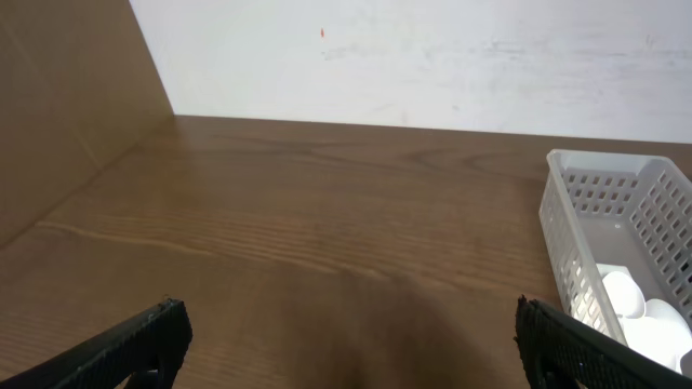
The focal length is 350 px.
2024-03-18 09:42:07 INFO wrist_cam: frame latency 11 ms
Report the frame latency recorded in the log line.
11 ms
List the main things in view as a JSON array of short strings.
["brown wood-grain surface", "pale wall", "brown side panel", "light grey perforated basket", "white objects in the basket", "two black gripper fingers"]
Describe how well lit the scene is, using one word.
Bright
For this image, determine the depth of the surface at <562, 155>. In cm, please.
It's roughly 40.3 centimetres from the lens.
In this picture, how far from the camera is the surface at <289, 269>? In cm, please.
That's 40.7 centimetres.
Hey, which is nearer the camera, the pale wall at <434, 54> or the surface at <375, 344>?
The surface at <375, 344> is closest.
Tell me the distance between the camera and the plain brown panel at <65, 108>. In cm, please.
It's about 52.2 centimetres away.
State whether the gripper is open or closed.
It is open
